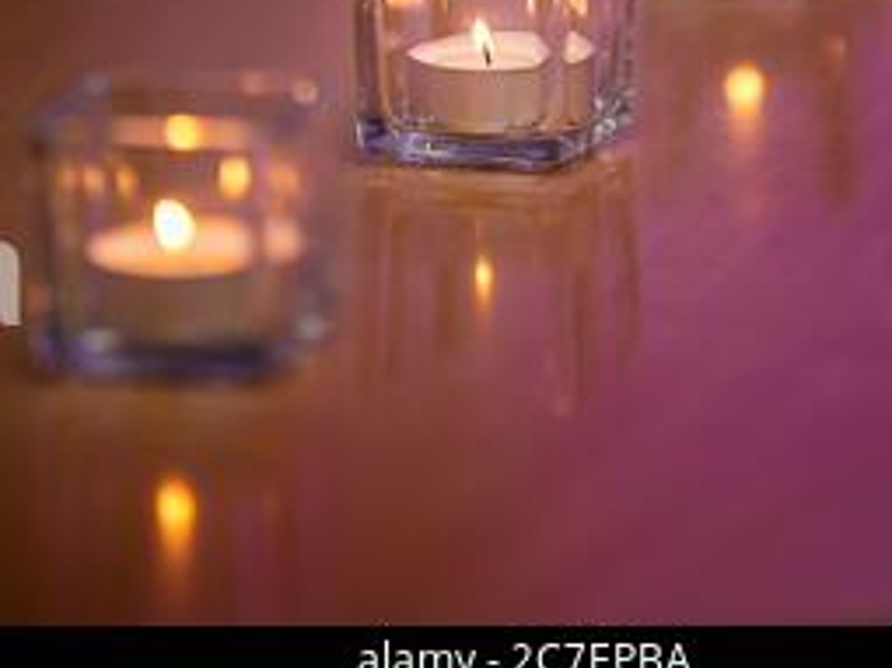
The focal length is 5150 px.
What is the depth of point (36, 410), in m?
1.069
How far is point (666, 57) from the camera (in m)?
1.328
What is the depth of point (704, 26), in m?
1.364
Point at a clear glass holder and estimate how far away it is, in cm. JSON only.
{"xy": [494, 29], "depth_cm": 121.4}
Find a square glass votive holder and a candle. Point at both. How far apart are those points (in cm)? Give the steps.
Square glass votive holder: at (180, 225), depth ≈ 107.1 cm
Candle: at (187, 271), depth ≈ 106.2 cm
Offset in the image plane ≈ 0.9 cm
Depth offset = 107.1 − 106.2 = 0.9 cm
Distance = √(offset in the image plane² + depth offset²) = √(0.9² + 0.9²) = 1.3 cm
